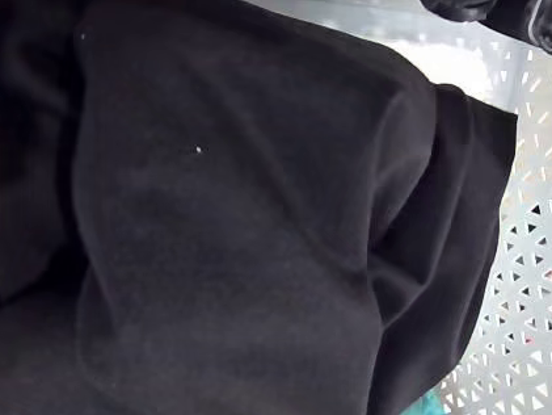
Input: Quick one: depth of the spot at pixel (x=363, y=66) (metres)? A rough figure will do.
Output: 0.08 metres.
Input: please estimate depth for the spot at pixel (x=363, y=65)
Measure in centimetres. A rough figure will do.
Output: 8 centimetres.
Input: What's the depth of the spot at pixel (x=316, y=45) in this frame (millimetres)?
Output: 76 millimetres.
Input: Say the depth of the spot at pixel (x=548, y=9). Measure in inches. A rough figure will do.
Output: 2 inches.
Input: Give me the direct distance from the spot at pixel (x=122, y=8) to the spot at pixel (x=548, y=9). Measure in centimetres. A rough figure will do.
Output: 7 centimetres.
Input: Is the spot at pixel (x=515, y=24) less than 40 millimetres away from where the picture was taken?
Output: No.
